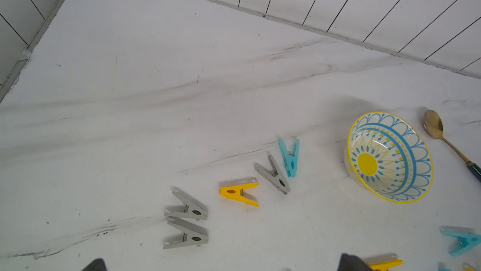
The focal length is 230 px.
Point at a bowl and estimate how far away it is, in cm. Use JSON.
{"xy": [387, 154], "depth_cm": 36.1}
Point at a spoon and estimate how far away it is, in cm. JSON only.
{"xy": [434, 127], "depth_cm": 39.9}
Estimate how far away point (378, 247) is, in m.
0.327
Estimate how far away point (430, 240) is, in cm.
33.9
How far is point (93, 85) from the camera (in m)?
0.362
